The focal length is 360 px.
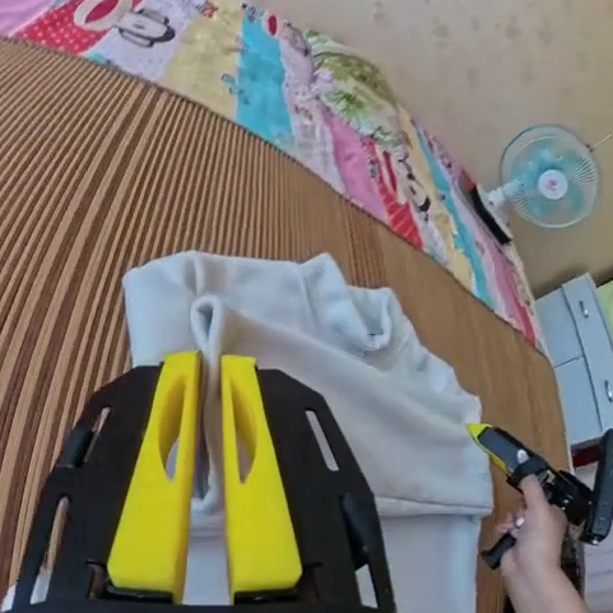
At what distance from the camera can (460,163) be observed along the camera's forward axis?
1.510 meters

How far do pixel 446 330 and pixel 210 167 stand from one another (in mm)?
499

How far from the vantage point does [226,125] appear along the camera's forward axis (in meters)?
0.481

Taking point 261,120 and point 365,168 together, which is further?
point 365,168

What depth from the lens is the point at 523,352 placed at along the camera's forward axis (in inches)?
38.81

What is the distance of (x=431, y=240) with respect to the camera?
82.8 cm

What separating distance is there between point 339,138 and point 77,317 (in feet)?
2.361

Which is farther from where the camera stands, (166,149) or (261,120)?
(261,120)

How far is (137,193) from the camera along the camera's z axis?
12.57 inches

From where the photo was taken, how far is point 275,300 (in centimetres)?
35.2

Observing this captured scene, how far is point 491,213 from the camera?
4.374ft

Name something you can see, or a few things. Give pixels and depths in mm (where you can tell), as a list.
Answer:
- colourful cartoon quilt (209, 45): 618 mm
- white long sleeve (337, 376)

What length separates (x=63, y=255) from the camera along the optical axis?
0.789ft

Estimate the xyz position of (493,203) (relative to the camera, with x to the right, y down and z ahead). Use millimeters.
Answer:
(794, -439, 1416)

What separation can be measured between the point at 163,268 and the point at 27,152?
18.9 centimetres

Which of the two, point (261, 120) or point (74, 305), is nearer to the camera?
point (74, 305)

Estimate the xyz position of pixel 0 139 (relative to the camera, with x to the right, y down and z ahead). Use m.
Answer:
(-0.275, -0.178, 0.241)

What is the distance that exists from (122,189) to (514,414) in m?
0.888
